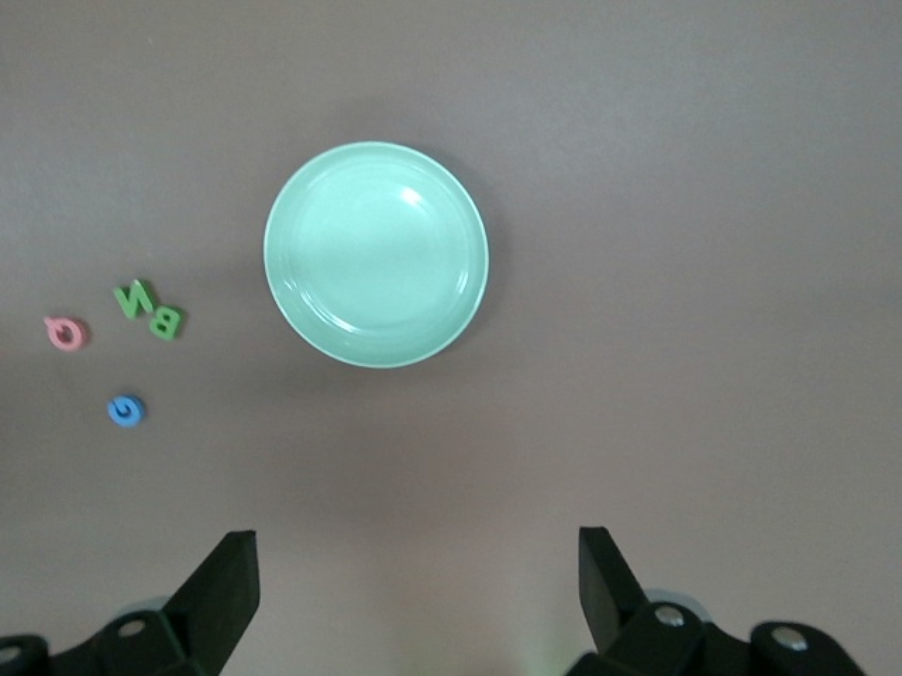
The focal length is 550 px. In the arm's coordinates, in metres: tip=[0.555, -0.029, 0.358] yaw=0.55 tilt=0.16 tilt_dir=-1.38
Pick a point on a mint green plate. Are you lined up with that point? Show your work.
Mint green plate: at (377, 255)
Going straight down, the gripper lands at: (459, 307)
Error right in the image ≈ -0.075 m
Error up in the image ≈ 0.046 m
Image right, in the arm's axes = (cos(yaw), sin(yaw)) = (cos(0.55), sin(0.55)) = (0.853, 0.523)
Image up, in the arm's axes = (-sin(yaw), cos(yaw)) = (-0.523, 0.853)
Move = error right × image right + error up × image up = -0.075 × (0.853, 0.523) + 0.046 × (-0.523, 0.853) = (-0.088, 0.000) m
New position = tip + move = (0.555, -0.029) + (-0.088, 0.000) = (0.467, -0.029) m
Length of the move = √((-0.088)² + 0.000²) = 0.088 m
Lined up (within 0.02 m)? 0.088 ≥ 0.02, so no
